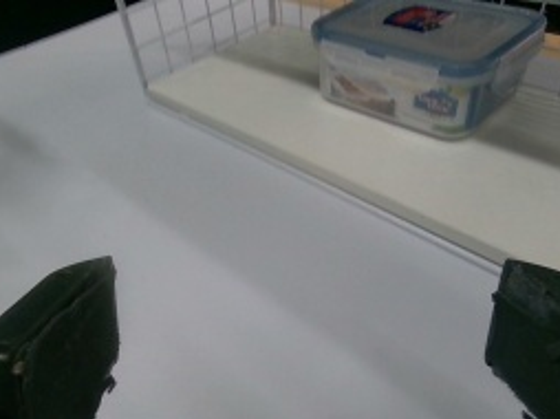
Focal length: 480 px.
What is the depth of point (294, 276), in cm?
24.6
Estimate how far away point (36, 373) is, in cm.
6.4
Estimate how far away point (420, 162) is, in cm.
27.8
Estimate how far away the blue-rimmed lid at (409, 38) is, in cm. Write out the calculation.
True span ~ 12.0 cm
Edges: (316, 38), (528, 38)
Span in pixels = 528 - 316 = 212 px
Distance from the camera = focal length * true span / span in pixels = 480 * 12.0 / 212 = 27.2 cm
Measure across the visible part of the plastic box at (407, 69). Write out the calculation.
True span ~ 12.1 cm
Edges: (320, 69), (523, 69)
Span in pixels = 523 - 320 = 203 px
